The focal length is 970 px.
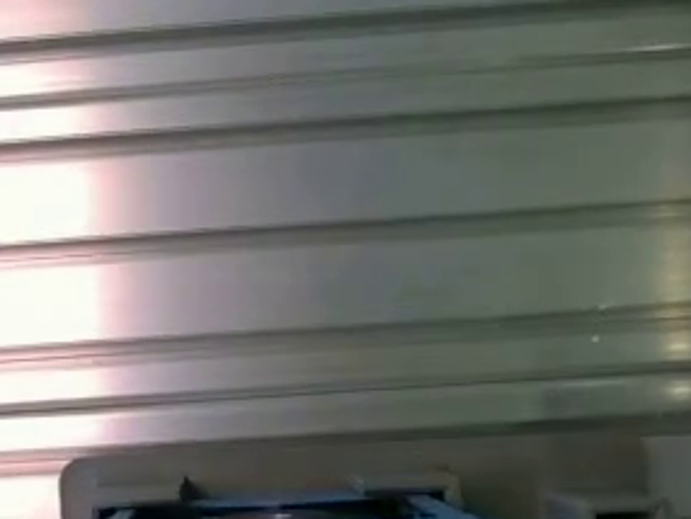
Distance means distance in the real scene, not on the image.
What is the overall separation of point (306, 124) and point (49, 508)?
0.175 metres

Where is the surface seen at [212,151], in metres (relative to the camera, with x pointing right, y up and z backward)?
(-0.051, 0.041, -0.370)

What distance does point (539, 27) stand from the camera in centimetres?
39.0

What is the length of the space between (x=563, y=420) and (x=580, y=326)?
3.6 centimetres

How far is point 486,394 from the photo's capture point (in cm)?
37.1

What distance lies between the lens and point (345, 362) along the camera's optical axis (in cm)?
36.6

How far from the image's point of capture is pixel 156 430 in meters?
0.354

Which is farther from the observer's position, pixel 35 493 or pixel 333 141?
pixel 333 141

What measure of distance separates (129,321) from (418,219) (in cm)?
11.6

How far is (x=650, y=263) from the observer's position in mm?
385

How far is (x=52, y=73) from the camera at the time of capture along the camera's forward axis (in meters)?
0.366

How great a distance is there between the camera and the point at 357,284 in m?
0.370

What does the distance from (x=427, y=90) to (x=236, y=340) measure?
11.9 centimetres

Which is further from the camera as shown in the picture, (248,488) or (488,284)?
(488,284)

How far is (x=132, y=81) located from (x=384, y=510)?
18.8 centimetres

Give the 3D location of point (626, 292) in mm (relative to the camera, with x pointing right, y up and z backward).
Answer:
(104, -13, -382)

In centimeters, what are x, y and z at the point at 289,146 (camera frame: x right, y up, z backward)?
(-2.2, 4.2, -37.3)

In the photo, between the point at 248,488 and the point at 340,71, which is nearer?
the point at 248,488

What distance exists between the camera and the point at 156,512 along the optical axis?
306 millimetres

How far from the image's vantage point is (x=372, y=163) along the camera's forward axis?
376mm

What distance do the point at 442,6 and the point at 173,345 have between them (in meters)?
0.165
